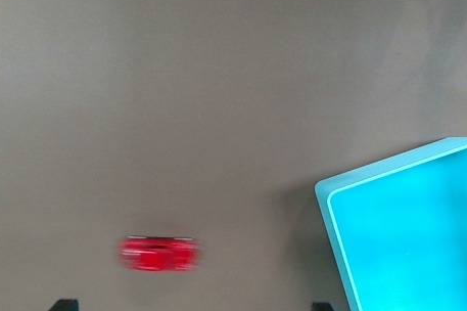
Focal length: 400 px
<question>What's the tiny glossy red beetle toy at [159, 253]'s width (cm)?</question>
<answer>Close to 5.0 cm.</answer>
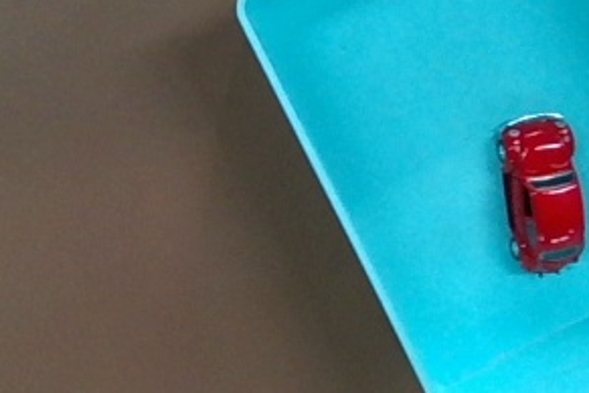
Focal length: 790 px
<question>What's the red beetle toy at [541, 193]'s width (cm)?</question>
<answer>Close to 4.8 cm.</answer>
